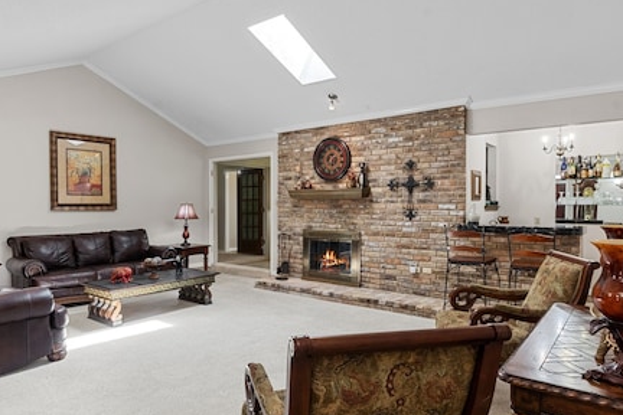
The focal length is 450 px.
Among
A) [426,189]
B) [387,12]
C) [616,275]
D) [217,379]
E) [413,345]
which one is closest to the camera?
[413,345]

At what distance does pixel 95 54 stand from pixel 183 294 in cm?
368

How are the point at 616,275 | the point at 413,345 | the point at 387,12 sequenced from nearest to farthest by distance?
the point at 413,345 < the point at 616,275 < the point at 387,12

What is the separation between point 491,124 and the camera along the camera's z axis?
18.4 feet

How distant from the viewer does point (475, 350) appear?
4.36 feet

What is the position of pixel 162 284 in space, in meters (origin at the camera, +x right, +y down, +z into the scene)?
(-1.64, 0.84, 4.85)

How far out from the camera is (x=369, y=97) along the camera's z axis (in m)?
6.02

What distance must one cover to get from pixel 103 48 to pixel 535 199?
714 cm

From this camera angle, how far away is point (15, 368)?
324cm

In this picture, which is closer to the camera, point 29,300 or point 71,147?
point 29,300

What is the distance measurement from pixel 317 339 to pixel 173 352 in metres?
3.04

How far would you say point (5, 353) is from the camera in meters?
3.15

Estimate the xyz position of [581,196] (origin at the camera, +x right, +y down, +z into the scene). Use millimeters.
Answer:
(4233, -170, 7530)

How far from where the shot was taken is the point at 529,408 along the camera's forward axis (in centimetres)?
142

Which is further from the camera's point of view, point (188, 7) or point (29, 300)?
point (188, 7)

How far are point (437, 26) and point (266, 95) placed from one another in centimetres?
270

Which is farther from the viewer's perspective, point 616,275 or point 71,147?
point 71,147

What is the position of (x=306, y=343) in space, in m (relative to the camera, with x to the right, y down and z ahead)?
(-0.02, 0.33, 1.11)

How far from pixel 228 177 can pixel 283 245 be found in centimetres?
389

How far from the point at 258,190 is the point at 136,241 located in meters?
3.88

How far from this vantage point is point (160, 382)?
314 cm

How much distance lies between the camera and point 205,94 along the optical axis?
22.6ft

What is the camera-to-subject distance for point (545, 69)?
4906 millimetres
